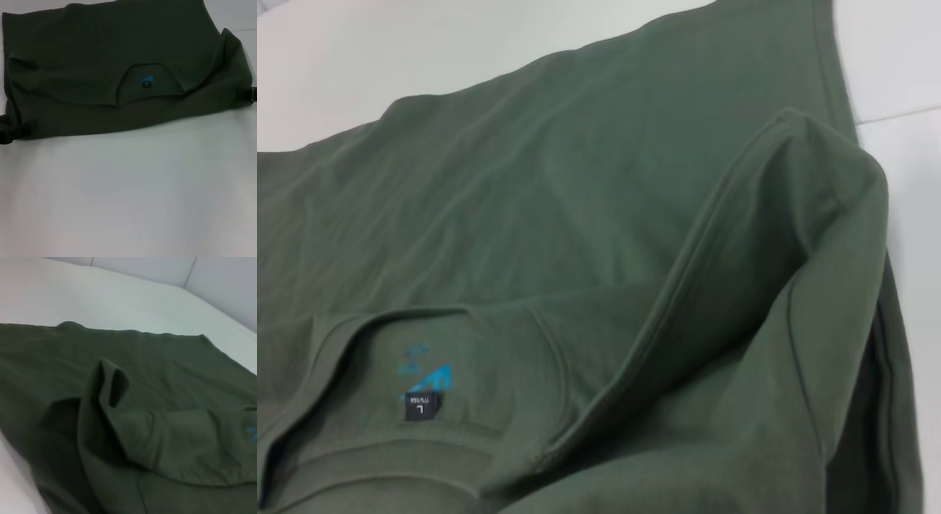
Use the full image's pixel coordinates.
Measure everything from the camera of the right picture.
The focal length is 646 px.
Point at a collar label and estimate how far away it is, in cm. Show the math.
Pixel: (420, 406)
Edge pixels: (422, 392), (422, 420)
Span in the image = 420 − 392 = 28 px
Real span ≈ 1.4 cm
Depth = focal length × real span ÷ span in the image = 646 × 1.4 ÷ 28 = 32.3 cm
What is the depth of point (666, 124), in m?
0.397
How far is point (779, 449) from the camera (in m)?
0.195
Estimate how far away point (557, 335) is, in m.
0.314
